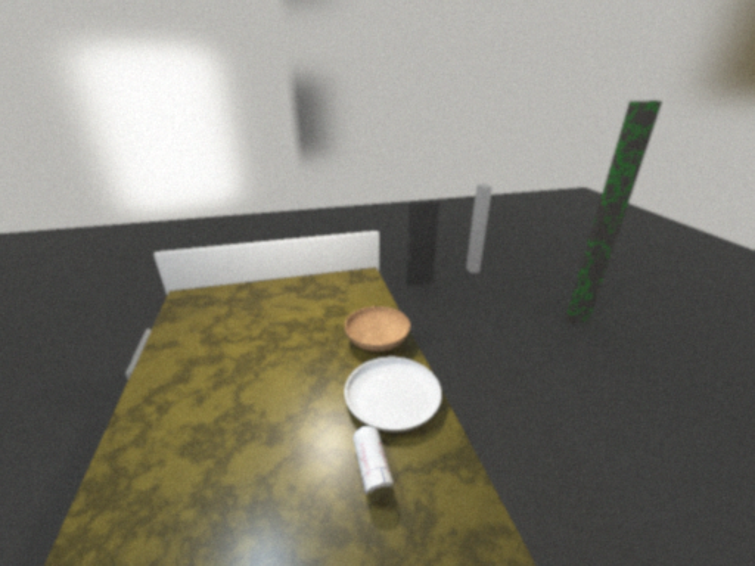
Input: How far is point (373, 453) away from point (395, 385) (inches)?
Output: 9.5 in
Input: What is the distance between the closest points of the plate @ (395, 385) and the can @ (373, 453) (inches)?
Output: 0.4 in
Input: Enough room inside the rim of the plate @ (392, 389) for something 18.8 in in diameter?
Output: no
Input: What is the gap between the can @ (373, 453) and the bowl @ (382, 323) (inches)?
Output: 9.8 in
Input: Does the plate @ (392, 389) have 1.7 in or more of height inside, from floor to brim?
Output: no
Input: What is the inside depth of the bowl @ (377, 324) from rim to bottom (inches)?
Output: 2.3 in
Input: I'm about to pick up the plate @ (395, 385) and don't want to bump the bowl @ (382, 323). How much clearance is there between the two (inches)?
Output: 1.0 in
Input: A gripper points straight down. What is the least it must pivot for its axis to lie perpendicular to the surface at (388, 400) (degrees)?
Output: 0°
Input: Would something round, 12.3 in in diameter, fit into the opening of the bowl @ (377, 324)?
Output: no
